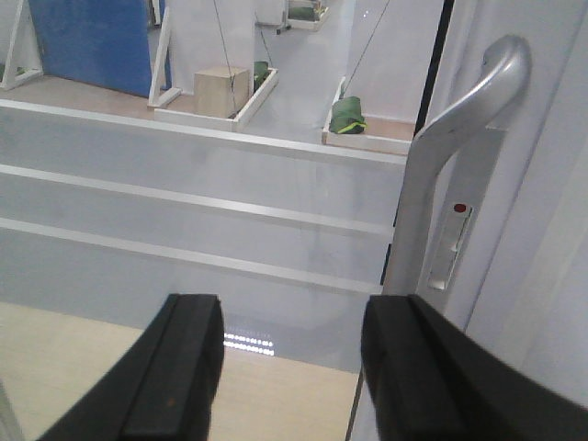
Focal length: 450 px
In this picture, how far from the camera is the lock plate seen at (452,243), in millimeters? ~398 millimeters.
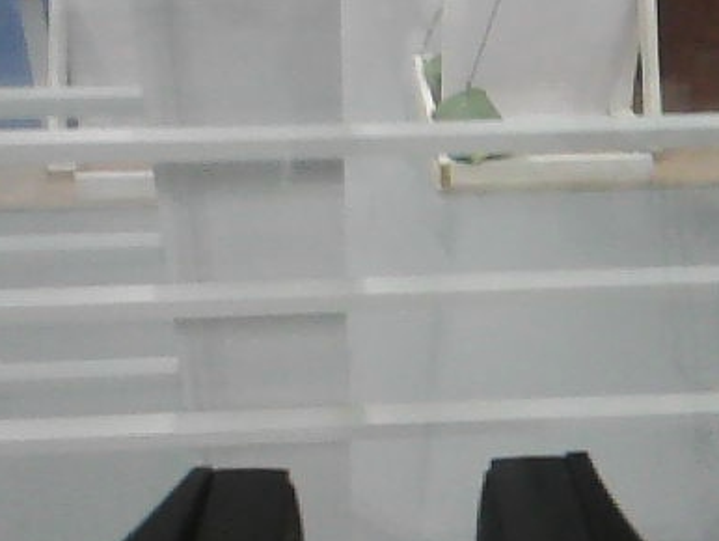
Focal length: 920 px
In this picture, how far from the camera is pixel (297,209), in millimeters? ~395 millimeters.
